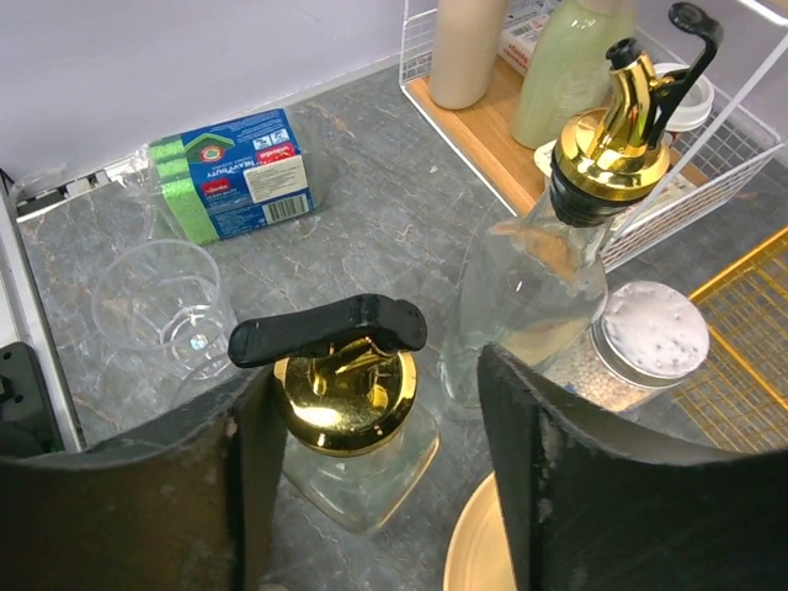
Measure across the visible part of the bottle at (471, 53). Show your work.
Actual size ~ 6.0 cm
Endpoints: (434, 49), (495, 56)
Size in pixels = sqrt((495 - 434)**2 + (56 - 49)**2) = 61 px
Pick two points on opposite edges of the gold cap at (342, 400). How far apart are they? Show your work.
Actual size ~ 3.2 cm
Endpoints: (284, 417), (416, 381)
Size in pixels = sqrt((416 - 284)**2 + (417 - 381)**2) = 137 px
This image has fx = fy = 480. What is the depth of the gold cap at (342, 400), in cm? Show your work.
Distance = focal length * actual size / size in pixels = 480 * 3.2 / 137 = 11.2 cm
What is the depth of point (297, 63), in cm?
57.1
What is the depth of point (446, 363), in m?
0.379
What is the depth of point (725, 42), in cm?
52.9
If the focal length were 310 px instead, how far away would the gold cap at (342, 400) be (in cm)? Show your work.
Distance = focal length * actual size / size in pixels = 310 * 3.2 / 137 = 7.2 cm
